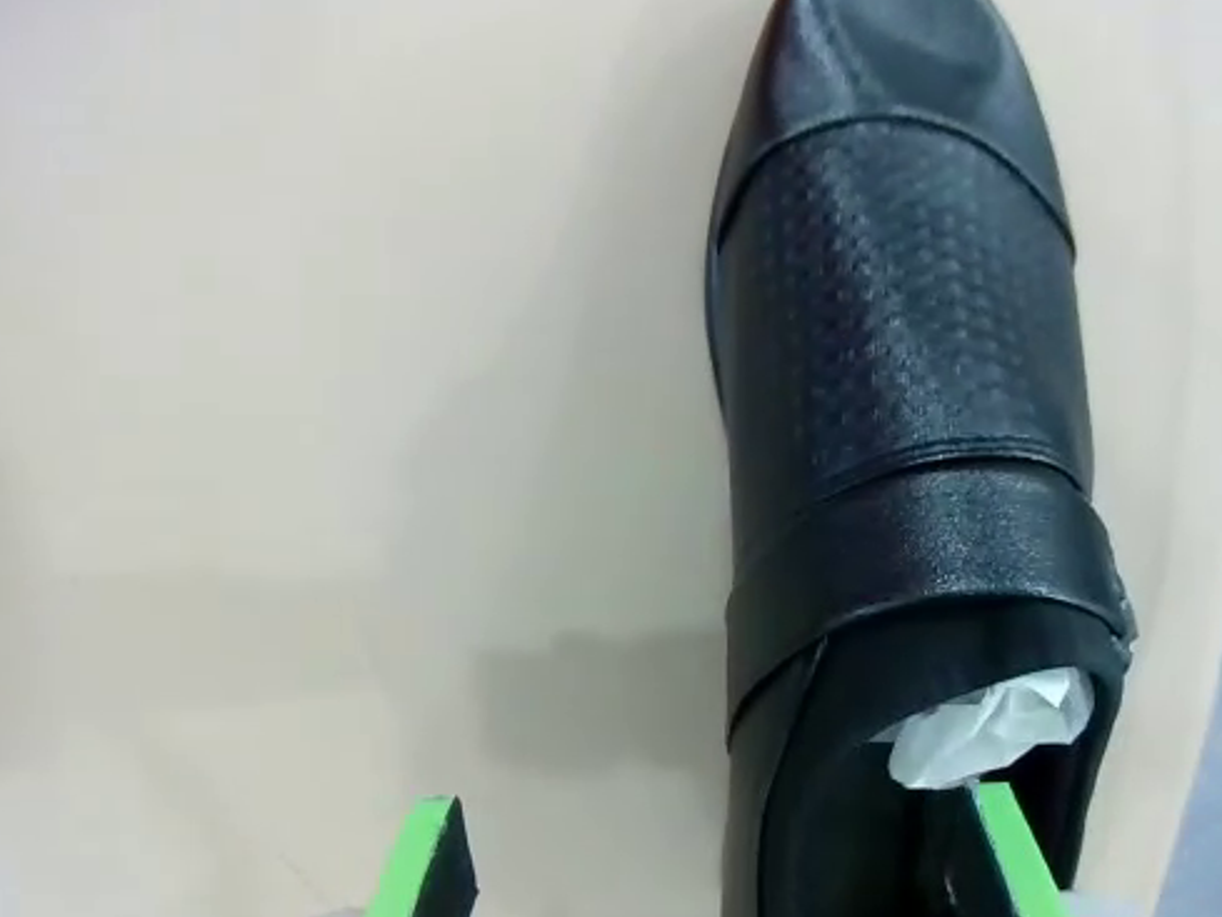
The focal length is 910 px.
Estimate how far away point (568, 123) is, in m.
0.20
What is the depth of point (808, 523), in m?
0.15
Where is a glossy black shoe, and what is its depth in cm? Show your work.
Position in the image: (890, 298)
Opposite edges: (736, 527), (1098, 517)
Size in the image = √((1098 − 736)² + (527 − 517)²) = 362 px
True size ≈ 6.6 cm
Depth = focal length × true size / size in the image = 910 × 6.6 / 362 = 16.6 cm
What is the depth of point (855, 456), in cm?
14.6
